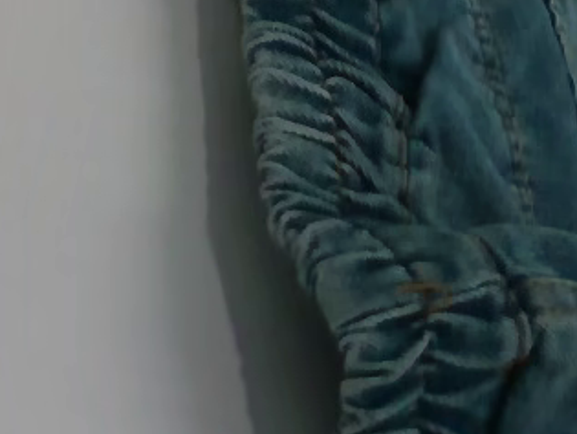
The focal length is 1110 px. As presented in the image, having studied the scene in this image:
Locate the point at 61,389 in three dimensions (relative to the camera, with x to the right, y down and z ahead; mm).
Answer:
(-42, 32, 209)

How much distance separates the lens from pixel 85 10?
24.5 cm

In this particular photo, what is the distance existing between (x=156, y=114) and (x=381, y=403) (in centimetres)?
8.6

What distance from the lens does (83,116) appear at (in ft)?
0.77

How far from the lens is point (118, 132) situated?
240 millimetres

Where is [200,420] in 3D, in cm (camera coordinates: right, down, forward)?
(-1.8, 4.1, 22.7)

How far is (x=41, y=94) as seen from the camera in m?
0.23

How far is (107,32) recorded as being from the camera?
247 mm

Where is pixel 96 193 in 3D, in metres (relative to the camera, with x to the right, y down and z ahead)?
(-0.039, -0.005, 0.230)

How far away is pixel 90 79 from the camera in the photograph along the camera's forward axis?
0.24 m

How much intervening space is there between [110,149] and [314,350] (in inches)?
2.58

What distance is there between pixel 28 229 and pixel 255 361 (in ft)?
0.19

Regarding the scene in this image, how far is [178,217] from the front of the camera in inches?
9.58

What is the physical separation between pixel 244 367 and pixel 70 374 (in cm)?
4.3

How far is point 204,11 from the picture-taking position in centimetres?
27.2

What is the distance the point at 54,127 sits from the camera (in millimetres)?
229

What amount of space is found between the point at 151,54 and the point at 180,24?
14 mm

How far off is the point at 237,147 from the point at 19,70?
0.186 feet
